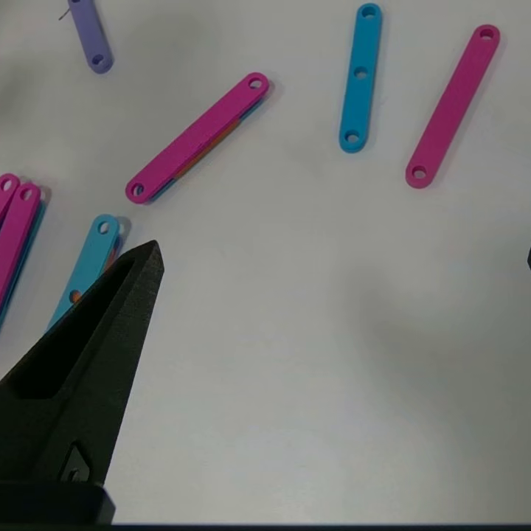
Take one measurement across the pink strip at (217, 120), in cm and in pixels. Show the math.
Real size ≈ 12.9 cm
Endpoints: (130, 198), (266, 77)
Size in the image = √((266 - 130)² + (198 - 77)²) = 182 px
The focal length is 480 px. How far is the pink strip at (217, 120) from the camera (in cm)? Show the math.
Distance = focal length × real size / size in the image = 480 × 12.9 / 182 = 34.0 cm
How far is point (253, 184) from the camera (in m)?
0.330
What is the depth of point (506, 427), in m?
0.261
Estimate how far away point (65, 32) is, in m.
0.401
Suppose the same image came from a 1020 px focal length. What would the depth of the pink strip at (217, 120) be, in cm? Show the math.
Distance = focal length × real size / size in the image = 1020 × 12.9 / 182 = 72.3 cm
